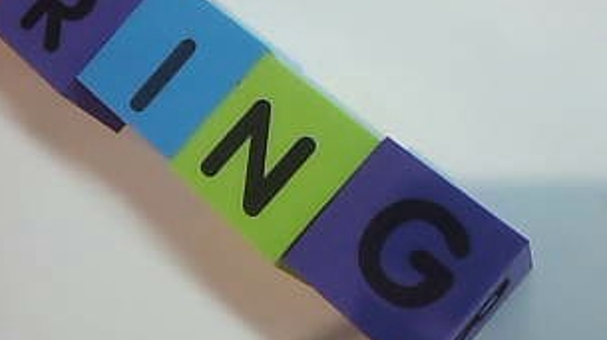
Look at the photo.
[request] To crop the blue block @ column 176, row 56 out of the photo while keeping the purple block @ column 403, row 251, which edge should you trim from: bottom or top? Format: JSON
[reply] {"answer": "top"}
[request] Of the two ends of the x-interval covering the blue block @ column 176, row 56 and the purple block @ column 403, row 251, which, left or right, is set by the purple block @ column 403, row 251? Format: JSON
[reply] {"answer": "right"}
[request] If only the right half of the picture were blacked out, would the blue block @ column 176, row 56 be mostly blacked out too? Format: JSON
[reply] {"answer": "no"}
